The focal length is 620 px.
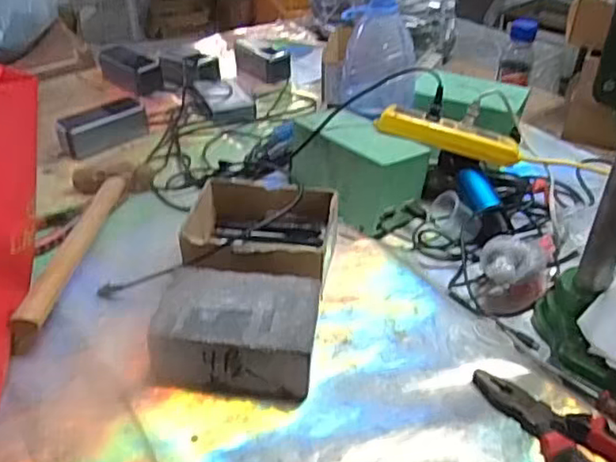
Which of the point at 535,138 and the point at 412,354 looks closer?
the point at 412,354

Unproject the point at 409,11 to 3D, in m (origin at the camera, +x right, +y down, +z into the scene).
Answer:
(0.186, -0.401, 1.133)

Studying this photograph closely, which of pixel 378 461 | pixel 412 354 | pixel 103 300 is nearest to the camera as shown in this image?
pixel 378 461

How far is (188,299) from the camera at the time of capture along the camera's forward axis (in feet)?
1.907

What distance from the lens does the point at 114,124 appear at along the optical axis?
0.945 metres

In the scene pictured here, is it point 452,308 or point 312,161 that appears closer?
point 452,308

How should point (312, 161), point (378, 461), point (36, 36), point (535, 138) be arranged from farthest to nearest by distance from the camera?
point (36, 36) → point (535, 138) → point (312, 161) → point (378, 461)

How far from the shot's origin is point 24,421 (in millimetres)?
548

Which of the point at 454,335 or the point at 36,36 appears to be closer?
the point at 454,335

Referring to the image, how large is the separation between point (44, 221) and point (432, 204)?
1.599ft

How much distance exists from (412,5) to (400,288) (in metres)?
0.652

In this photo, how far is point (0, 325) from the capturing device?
578 mm

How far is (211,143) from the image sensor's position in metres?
0.955

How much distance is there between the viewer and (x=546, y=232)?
729mm

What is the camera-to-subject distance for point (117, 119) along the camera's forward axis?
37.11 inches

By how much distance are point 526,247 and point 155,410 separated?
41.1 centimetres

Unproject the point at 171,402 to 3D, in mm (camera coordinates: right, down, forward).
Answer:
(-124, 155, 563)

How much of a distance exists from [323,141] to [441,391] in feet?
1.162

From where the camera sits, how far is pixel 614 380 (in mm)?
567

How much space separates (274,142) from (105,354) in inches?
15.81

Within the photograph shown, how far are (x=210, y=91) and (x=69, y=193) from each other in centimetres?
33.3

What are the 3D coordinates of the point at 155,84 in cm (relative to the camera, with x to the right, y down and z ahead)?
(-26.5, -25.5, 107.8)

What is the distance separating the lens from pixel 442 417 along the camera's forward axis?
0.551 metres
